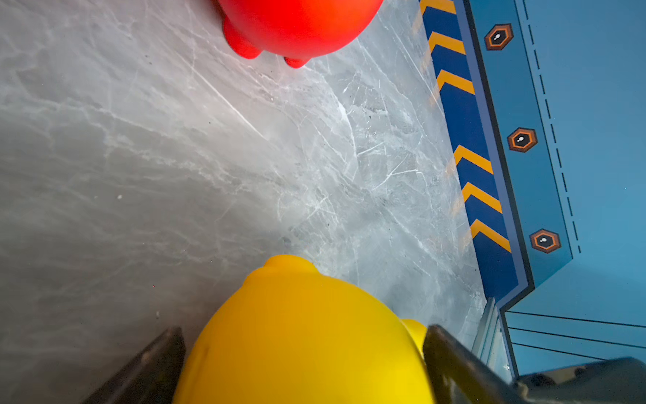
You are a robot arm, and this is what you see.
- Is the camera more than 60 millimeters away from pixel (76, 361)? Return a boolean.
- true
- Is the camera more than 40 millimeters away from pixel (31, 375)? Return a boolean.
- true
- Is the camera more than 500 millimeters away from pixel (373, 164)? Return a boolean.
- false
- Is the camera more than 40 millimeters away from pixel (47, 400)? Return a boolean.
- true
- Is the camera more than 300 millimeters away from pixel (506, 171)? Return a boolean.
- true
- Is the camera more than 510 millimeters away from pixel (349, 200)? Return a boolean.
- false
